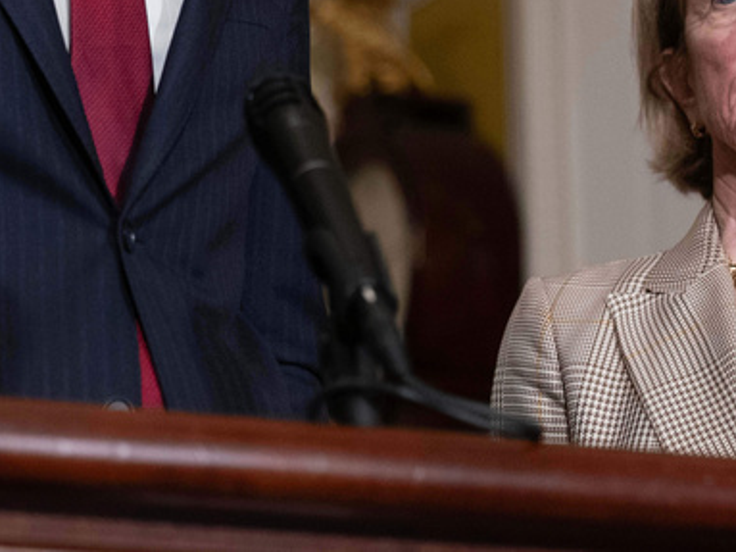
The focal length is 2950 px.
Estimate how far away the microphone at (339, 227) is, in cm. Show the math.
Edge pixels: (267, 76), (396, 382)
Actual span parallel to the image plane ≈ 14.6 cm
Span in the image = √((396 - 267)² + (382 - 76)²) = 332 px
Distance from the camera = focal length · actual span / span in the image = 2950 · 14.6 / 332 = 129.7 cm
